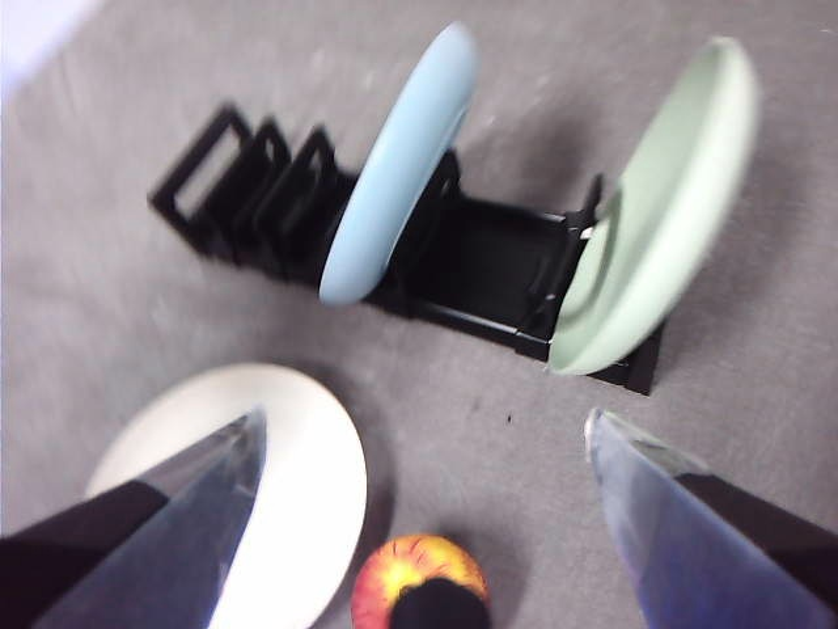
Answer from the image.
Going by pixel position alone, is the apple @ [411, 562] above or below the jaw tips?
In the photo, the apple @ [411, 562] is below the jaw tips.

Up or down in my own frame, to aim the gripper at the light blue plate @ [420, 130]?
Shift up.

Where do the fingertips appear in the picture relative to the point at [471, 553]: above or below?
The fingertips appear above the point at [471, 553] in the picture.

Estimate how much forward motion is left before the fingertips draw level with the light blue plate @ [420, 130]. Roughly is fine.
Still 20 centimeters.

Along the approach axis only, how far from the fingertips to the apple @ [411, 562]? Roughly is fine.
It's 13 centimeters.

